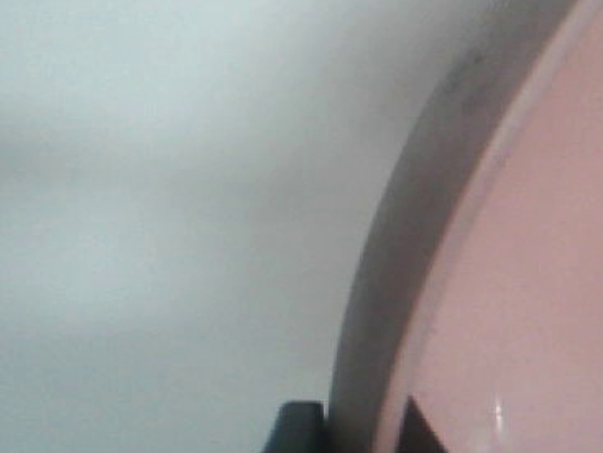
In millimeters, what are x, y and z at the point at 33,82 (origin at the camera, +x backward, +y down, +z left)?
(-167, -29, 53)

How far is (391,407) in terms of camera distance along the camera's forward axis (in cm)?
8.8

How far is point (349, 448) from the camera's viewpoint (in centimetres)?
9.5

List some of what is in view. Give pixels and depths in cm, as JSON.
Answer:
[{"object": "plate", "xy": [575, 291], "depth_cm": 12.9}]

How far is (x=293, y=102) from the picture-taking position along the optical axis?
19.5 centimetres

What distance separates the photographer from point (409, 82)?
208 millimetres

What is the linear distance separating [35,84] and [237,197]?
0.171ft

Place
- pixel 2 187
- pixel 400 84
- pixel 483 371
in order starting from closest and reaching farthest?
1. pixel 483 371
2. pixel 2 187
3. pixel 400 84

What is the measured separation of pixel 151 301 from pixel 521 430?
0.317ft

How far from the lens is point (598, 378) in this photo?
0.137 metres

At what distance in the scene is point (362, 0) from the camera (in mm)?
195

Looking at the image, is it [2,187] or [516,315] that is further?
[2,187]

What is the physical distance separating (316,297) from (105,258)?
0.187ft

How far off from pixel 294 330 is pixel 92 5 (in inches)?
3.73

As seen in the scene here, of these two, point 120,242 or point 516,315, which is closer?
point 516,315

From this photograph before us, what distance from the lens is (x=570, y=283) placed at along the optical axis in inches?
5.04

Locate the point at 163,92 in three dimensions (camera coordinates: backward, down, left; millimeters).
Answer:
(-180, -29, 30)

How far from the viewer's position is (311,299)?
215 mm
